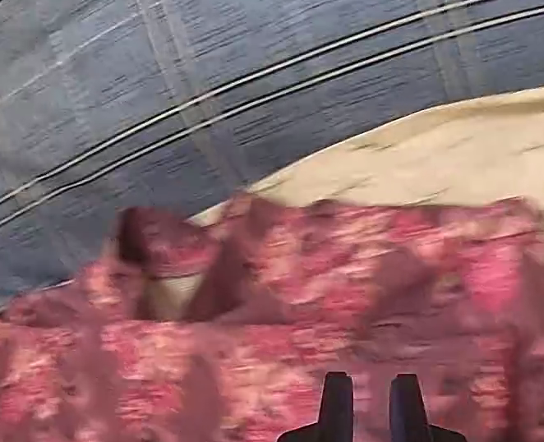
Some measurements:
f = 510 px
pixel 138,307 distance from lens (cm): 25.5
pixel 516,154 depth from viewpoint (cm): 21.7
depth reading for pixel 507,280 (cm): 16.0
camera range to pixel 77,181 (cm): 34.5
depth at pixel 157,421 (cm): 19.8
